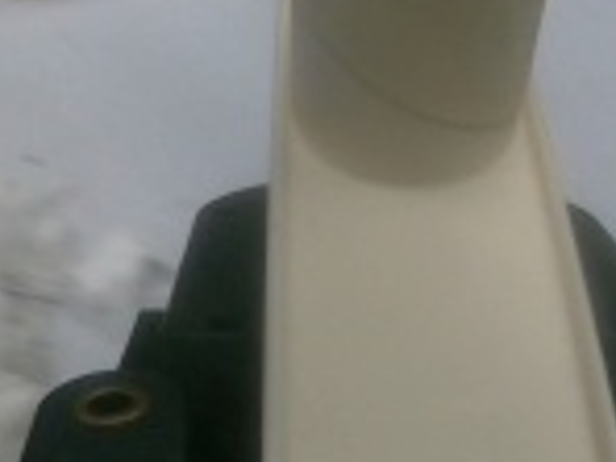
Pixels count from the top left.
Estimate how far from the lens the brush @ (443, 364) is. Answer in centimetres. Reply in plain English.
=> Close to 7.9 cm.
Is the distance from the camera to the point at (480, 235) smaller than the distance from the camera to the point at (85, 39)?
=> Yes.
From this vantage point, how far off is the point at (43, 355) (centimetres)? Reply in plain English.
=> Close to 21.7 cm.
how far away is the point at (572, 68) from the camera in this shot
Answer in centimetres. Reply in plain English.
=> It's roughly 33.2 cm from the lens.
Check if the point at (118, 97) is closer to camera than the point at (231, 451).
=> No.
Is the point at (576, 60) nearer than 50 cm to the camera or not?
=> Yes.
